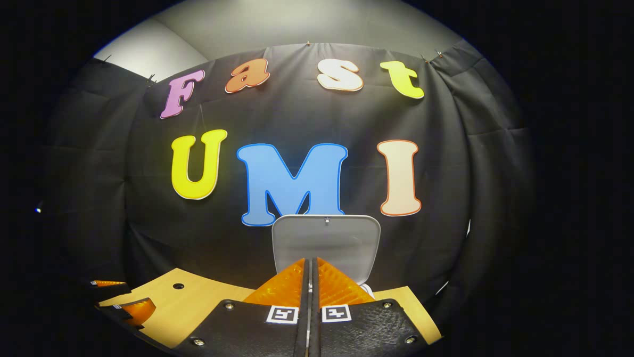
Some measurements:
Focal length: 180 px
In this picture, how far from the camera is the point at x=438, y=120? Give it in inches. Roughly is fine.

About 22 in

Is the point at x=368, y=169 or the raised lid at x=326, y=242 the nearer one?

The raised lid at x=326, y=242

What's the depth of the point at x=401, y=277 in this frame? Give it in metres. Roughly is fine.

About 0.54 m

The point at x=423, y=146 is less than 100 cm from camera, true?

Yes

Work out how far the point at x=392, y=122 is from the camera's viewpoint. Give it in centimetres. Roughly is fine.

About 55 cm

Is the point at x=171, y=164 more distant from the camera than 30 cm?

Yes

